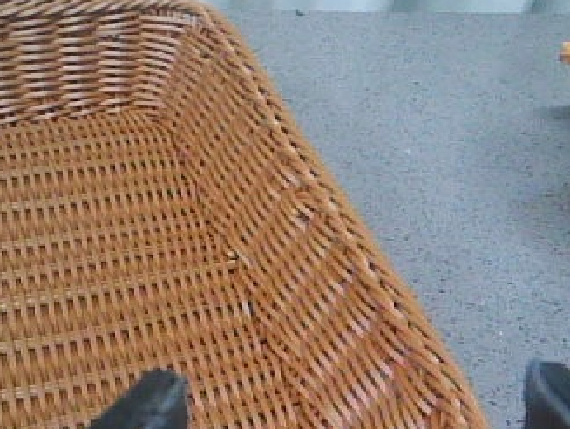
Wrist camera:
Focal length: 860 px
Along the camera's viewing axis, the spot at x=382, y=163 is 50 cm out.
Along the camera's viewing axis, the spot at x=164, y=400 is 10 cm out.
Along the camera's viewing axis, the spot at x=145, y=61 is 48 cm out.
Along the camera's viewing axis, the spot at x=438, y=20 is 66 cm out.
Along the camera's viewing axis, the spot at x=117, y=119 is 47 cm out.
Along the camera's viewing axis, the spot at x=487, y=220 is 47 cm out.
